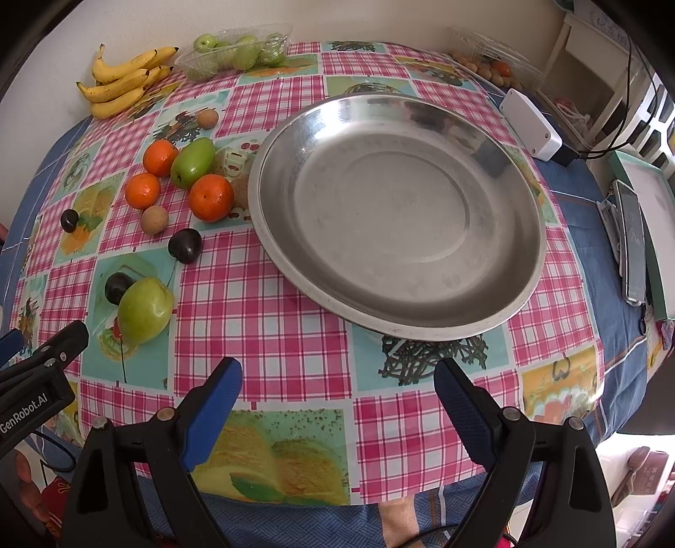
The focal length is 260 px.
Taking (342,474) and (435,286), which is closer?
(342,474)

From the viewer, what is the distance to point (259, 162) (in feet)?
0.548

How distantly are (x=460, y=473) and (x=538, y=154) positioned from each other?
14.10 inches

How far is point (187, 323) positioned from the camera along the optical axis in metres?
0.162

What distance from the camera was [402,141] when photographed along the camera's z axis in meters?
0.217

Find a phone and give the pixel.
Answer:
(633, 235)

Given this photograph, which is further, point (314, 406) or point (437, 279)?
point (437, 279)

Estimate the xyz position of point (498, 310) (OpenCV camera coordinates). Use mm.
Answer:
(99, 12, 136)

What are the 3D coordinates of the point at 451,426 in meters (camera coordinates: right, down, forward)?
(0.075, 0.089, 0.140)

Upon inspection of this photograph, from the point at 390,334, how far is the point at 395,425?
6.2cm

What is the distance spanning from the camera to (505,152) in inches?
7.12

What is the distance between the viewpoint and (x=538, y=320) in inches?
6.51

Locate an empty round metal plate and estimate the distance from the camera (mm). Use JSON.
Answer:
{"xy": [400, 210], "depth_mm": 193}

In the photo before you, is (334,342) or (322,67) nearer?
(334,342)

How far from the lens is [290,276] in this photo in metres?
0.139

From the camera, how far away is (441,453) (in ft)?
0.437

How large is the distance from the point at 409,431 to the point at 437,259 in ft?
0.399

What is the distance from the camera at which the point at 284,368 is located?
0.509 ft

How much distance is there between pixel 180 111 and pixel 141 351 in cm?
31.7
